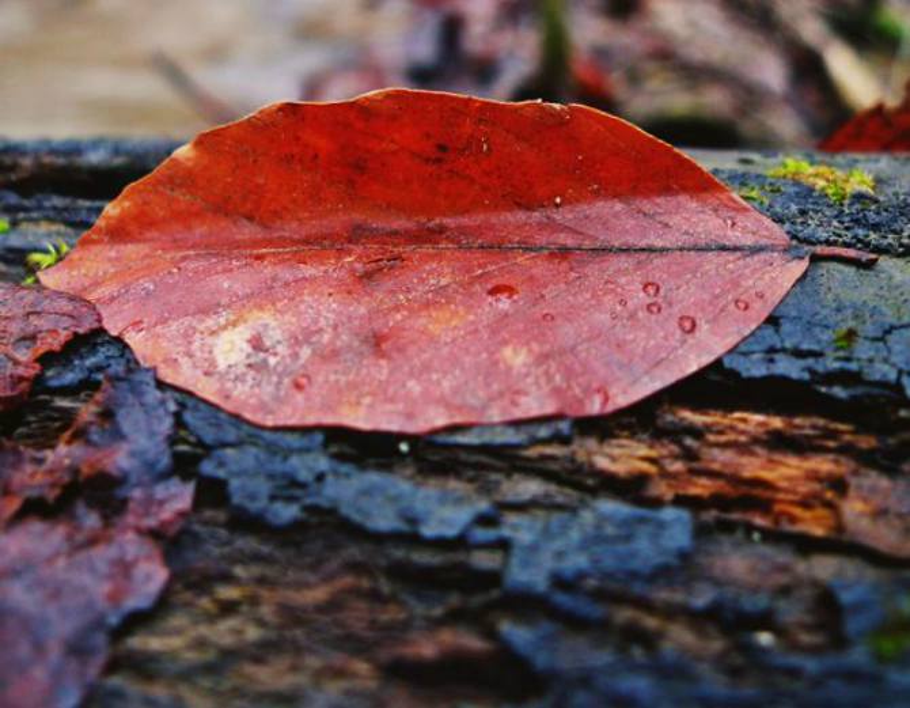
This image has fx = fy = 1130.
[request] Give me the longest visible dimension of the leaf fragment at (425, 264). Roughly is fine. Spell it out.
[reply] Nine centimetres.
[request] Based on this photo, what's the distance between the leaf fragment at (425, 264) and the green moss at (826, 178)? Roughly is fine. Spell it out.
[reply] Six centimetres.
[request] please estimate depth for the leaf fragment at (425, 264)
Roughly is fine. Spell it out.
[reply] Thirteen centimetres.
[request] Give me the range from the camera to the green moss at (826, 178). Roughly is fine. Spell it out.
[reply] Fifteen centimetres.
